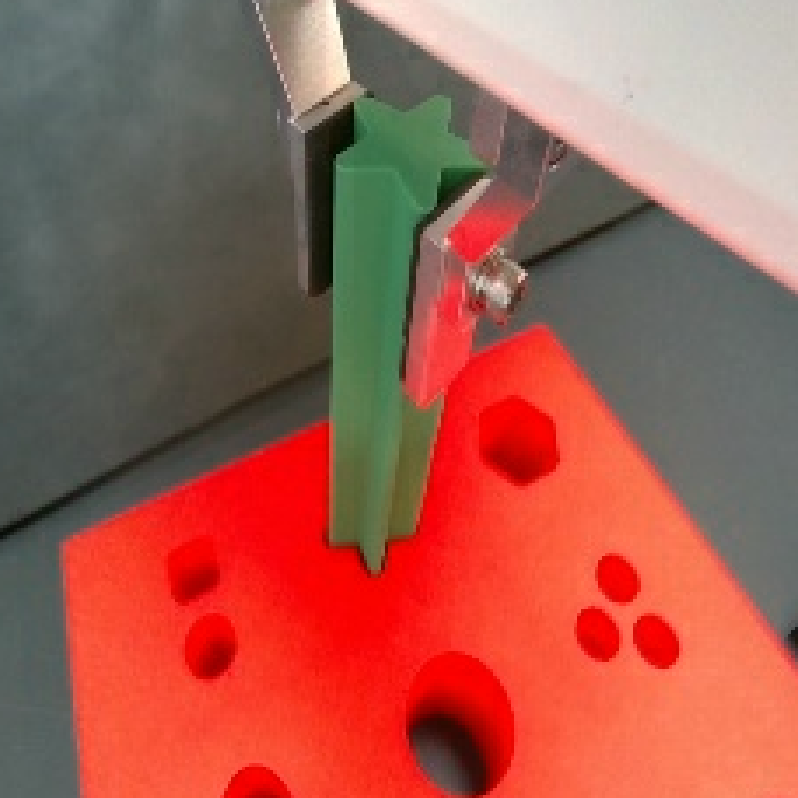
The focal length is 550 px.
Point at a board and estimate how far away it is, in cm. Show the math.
Position in the image: (327, 680)
Opposite edges: (68, 598), (750, 598)
Size in the image = 750 - 68 = 682 px
Physical size ≈ 25.2 cm
Depth = focal length · physical size / size in the image = 550 · 25.2 / 682 = 20.3 cm
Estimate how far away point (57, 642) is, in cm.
25.0
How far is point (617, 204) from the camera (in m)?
0.38
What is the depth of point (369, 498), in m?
0.19
